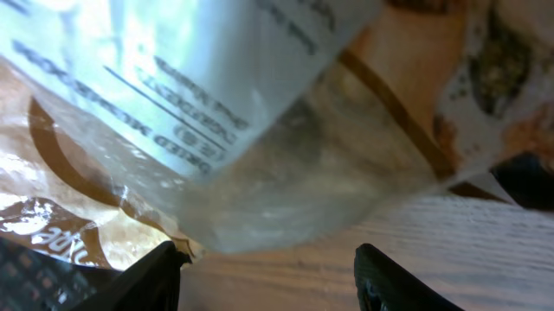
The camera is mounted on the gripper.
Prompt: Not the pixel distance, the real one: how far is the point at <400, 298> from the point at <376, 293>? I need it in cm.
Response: 1.5cm.

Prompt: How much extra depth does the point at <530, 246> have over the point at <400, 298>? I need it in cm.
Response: 2.1cm.

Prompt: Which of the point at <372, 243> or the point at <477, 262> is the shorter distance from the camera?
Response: The point at <477, 262>.

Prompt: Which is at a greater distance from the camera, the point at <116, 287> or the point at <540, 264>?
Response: The point at <540, 264>.

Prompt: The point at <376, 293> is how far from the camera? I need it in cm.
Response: 8.0cm.

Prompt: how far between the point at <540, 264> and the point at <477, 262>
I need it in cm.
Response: 1.7cm.

